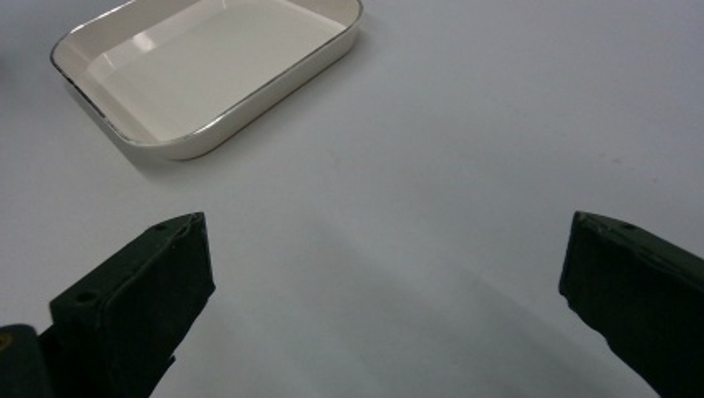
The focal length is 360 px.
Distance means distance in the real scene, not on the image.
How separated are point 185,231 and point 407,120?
124 millimetres

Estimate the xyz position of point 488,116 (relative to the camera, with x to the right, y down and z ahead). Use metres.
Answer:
(0.065, -0.039, 0.169)

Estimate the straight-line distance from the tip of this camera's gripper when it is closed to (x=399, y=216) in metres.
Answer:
0.033

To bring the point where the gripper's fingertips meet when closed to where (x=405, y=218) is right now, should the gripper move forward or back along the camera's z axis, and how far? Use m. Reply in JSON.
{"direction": "forward", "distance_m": 0.031}

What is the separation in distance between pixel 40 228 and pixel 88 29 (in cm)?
14.2

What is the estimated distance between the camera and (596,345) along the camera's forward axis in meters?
0.110

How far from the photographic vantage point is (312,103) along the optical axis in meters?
0.189

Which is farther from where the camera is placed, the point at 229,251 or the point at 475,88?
the point at 475,88

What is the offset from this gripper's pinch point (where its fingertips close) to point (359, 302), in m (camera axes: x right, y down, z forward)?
(-0.006, 0.030, 0.013)

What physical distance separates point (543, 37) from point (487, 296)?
15.8 cm

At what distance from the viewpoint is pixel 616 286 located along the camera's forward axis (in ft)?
0.238

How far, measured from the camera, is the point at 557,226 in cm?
13.4

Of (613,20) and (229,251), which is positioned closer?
(229,251)

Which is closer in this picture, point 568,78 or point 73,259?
point 73,259

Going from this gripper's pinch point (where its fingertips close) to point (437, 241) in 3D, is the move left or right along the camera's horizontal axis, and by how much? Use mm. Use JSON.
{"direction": "right", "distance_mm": 24}

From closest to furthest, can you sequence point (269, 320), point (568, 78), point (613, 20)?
point (269, 320)
point (568, 78)
point (613, 20)

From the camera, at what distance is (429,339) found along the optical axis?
4.57 inches

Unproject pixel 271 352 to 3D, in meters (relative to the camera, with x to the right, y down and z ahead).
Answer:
(-0.026, 0.051, 0.119)

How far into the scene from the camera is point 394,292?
0.126 meters

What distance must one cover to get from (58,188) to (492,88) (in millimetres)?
218

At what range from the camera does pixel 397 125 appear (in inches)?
6.81

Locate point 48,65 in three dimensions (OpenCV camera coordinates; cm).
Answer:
(-20.3, -8.9, 24.0)

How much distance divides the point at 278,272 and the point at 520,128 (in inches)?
4.86

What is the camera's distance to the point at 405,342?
0.116 meters

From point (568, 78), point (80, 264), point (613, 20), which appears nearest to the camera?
point (80, 264)

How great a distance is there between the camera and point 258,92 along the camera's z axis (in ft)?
0.559

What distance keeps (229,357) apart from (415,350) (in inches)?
2.41
